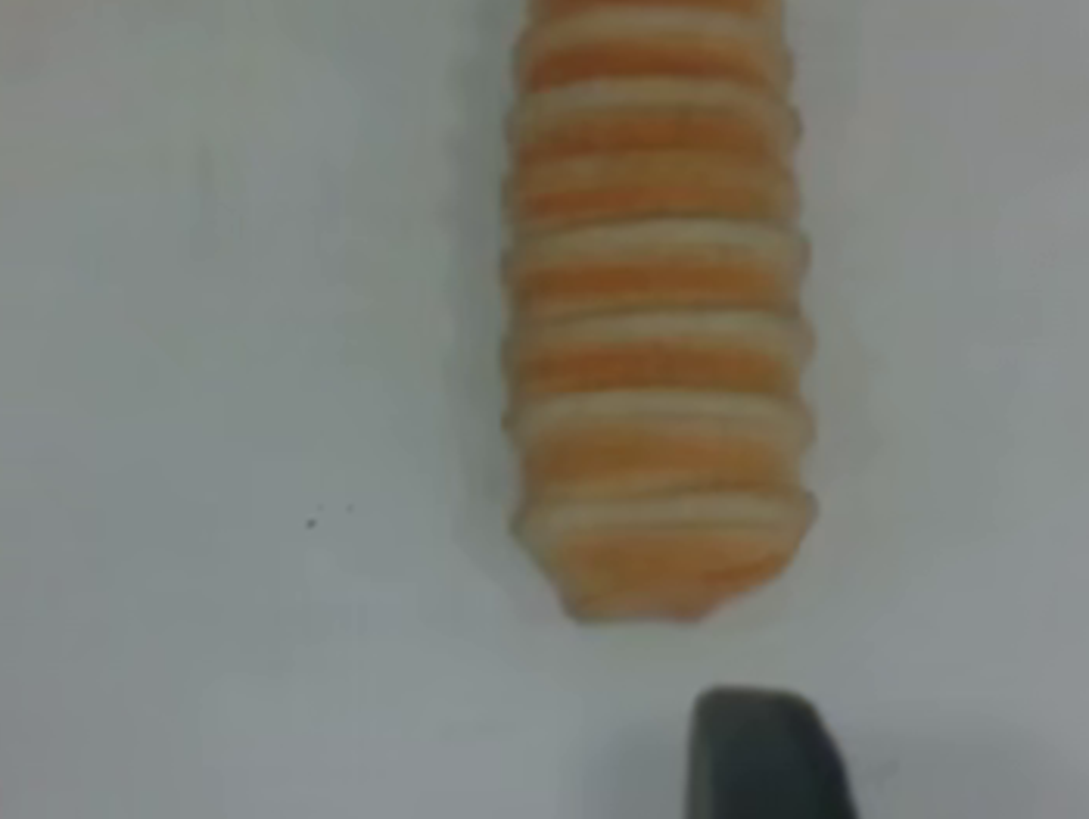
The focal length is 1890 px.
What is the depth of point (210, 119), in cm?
43.2
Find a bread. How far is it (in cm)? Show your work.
Location: (661, 428)
Endpoints: (505, 277), (801, 277)
Apparent size = 801 - 505 = 296 px
True size ≈ 6.0 cm
Depth = focal length * true size / apparent size = 1890 * 6.0 / 296 = 38.3 cm
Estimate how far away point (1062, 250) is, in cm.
41.5
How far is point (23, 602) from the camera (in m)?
0.41
